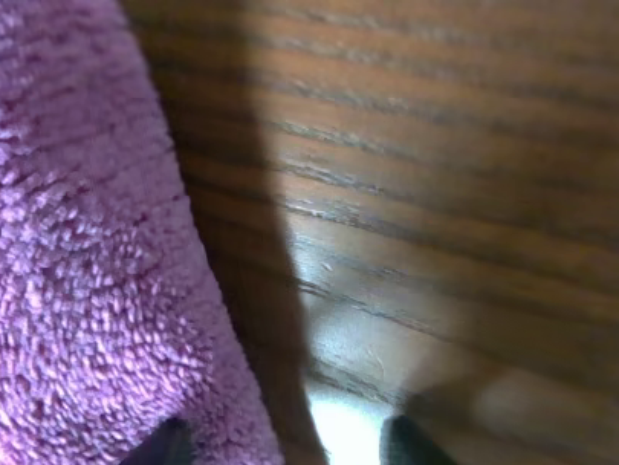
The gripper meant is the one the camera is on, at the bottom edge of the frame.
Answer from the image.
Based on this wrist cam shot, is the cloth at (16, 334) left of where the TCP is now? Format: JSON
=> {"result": true}
